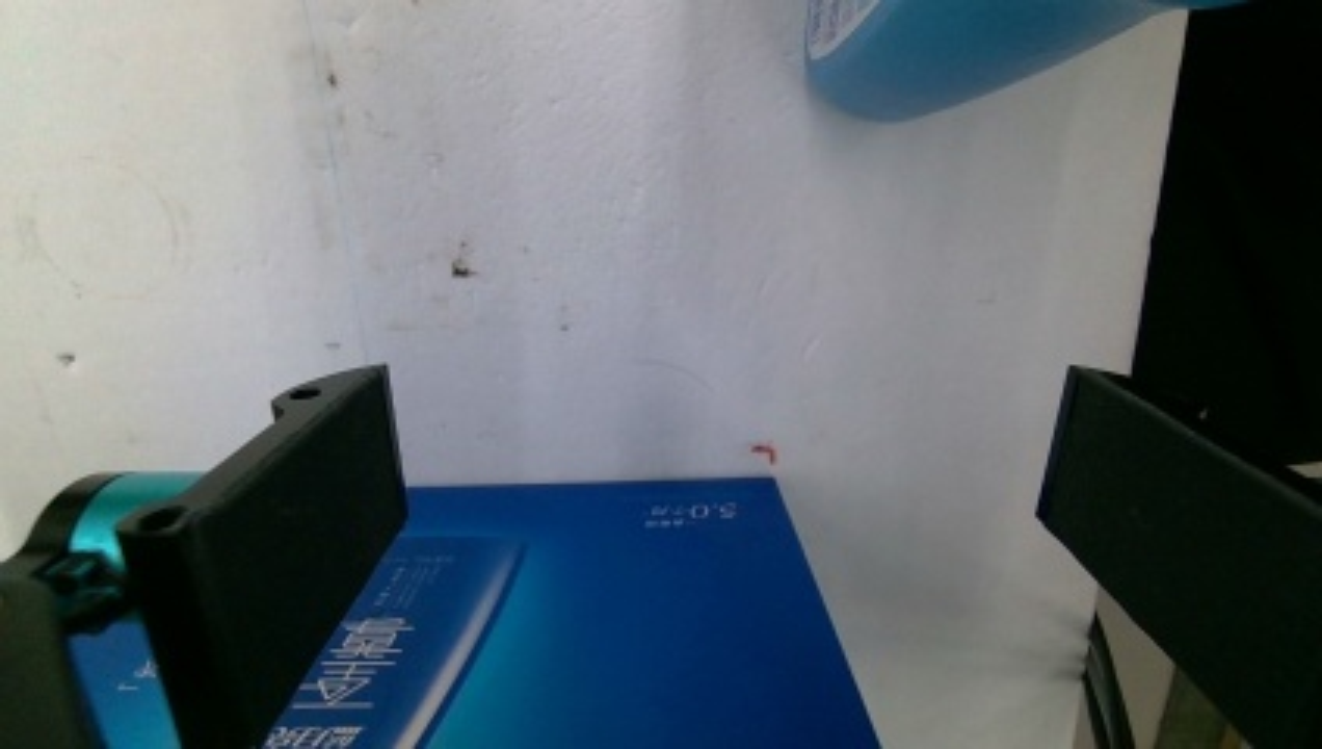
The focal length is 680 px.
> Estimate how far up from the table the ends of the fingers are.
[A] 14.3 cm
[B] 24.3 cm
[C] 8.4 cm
A
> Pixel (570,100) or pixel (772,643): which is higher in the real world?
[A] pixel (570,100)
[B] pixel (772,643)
B
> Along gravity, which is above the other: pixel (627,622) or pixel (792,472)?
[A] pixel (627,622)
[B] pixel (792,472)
A
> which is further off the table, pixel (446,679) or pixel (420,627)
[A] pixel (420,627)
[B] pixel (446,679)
B
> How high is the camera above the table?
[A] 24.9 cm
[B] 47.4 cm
A
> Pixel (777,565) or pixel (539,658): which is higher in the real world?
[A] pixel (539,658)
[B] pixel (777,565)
A
